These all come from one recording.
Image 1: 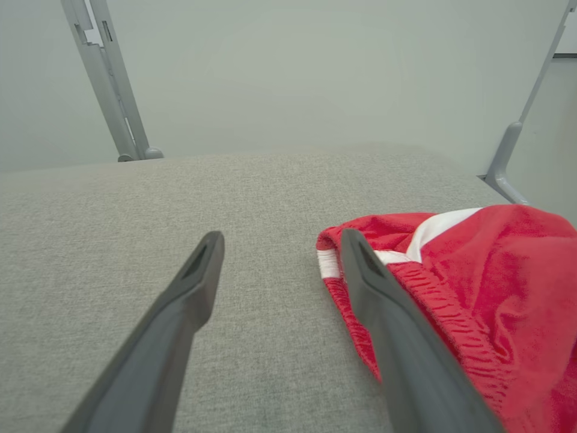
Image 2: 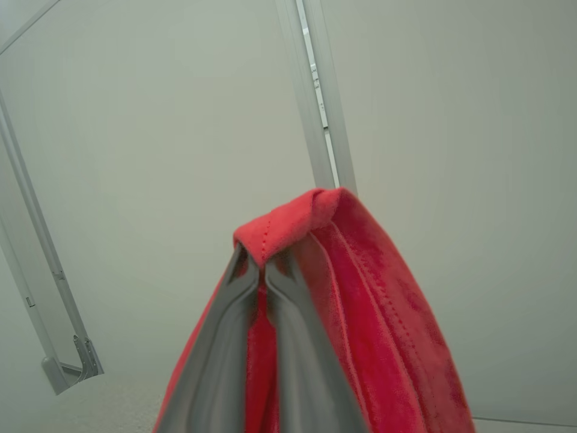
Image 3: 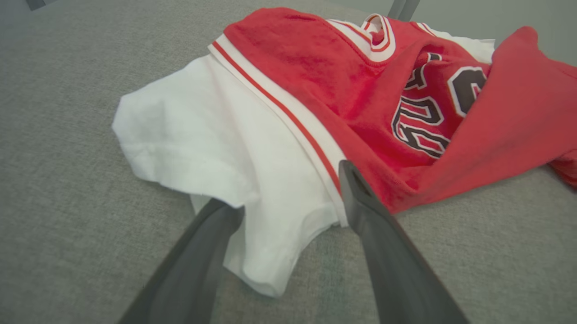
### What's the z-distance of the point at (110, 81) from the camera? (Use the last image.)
149 mm

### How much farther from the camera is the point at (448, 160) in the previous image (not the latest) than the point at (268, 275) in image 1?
310 mm

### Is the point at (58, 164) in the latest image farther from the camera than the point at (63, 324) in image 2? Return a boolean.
false

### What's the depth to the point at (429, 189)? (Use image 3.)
123 mm

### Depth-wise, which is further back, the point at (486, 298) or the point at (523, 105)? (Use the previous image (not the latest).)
the point at (486, 298)

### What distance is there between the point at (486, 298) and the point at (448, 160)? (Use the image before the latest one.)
256 mm

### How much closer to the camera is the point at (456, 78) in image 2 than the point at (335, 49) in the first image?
115 mm

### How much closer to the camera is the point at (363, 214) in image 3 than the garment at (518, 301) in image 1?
69 mm

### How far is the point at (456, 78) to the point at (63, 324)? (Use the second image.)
1337 mm

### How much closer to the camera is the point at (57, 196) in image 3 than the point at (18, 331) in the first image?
68 mm

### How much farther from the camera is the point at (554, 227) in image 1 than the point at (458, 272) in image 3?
82 mm

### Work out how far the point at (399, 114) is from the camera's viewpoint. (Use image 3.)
154 mm

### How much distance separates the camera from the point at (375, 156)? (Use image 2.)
564 mm

